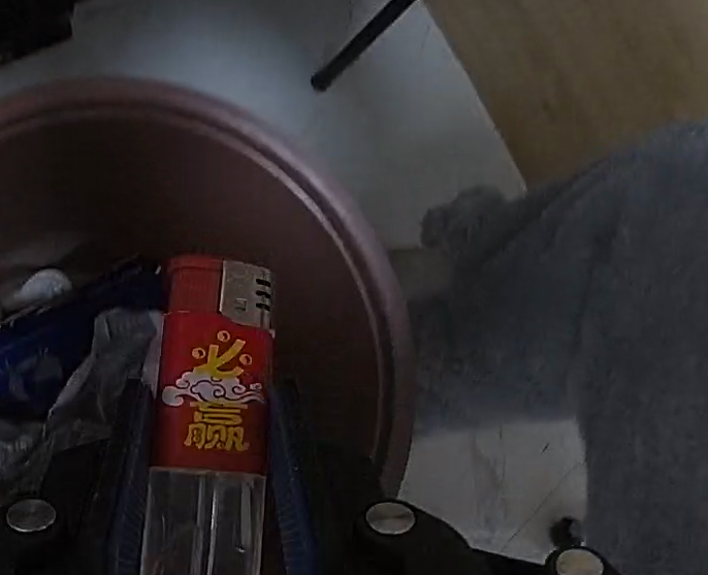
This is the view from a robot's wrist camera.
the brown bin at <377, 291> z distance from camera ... 30.8 cm.
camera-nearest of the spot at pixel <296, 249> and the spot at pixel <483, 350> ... The spot at pixel <296, 249>.
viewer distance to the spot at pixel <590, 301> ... 35.0 cm.
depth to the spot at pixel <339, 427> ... 32.6 cm.
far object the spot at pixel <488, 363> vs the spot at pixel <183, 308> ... The spot at pixel <488, 363>.
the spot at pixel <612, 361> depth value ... 32.3 cm.
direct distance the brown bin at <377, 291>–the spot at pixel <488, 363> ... 14.2 cm.
